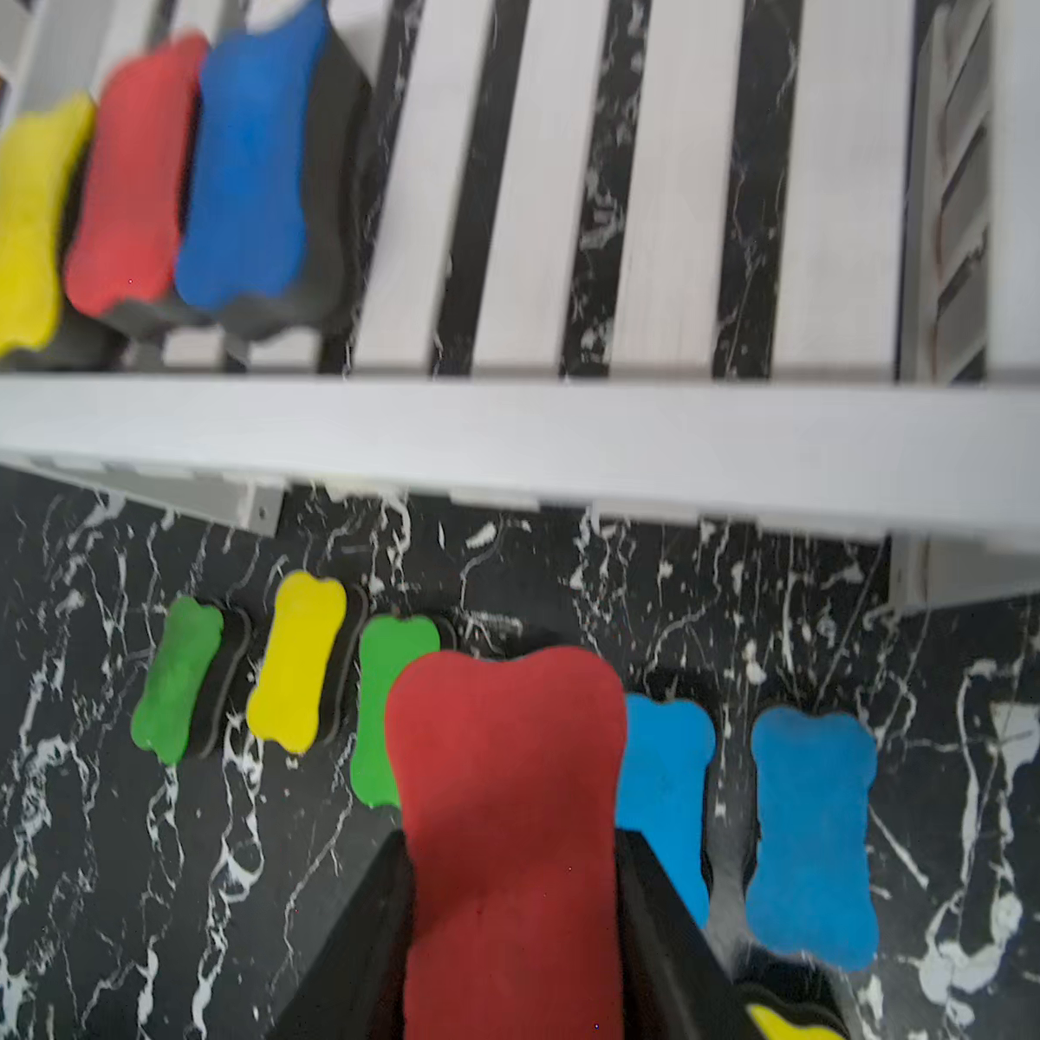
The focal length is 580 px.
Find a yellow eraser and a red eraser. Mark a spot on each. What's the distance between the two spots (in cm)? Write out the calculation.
Yellow eraser: at (15, 312), depth ≈ 15.4 cm
Red eraser: at (505, 738), depth ≈ 8.6 cm
Offset in the image plane ≈ 15.5 cm
Depth offset = 15.4 - 8.6 = 6.8 cm
Straight-line distance = √(offset in the image plane² + depth offset²) = √(15.5² + 6.8²) = 16.9 cm
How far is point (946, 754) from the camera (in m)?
0.198
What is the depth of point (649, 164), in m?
0.126
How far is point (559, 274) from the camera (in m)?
0.129
